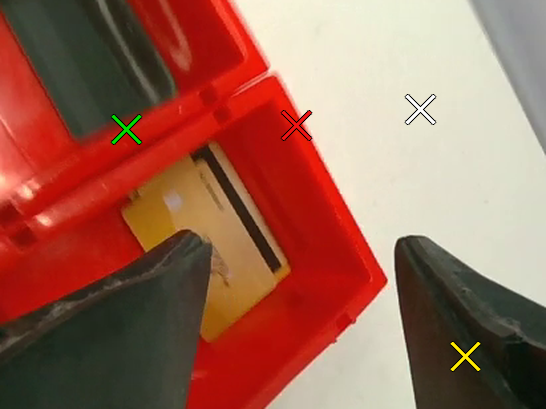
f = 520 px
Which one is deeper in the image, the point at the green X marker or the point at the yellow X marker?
The point at the green X marker.
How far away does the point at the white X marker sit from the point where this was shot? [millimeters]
384 mm.
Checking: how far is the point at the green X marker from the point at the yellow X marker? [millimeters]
154 mm.
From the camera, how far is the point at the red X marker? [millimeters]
234 mm.
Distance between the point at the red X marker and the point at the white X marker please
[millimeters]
184 mm.
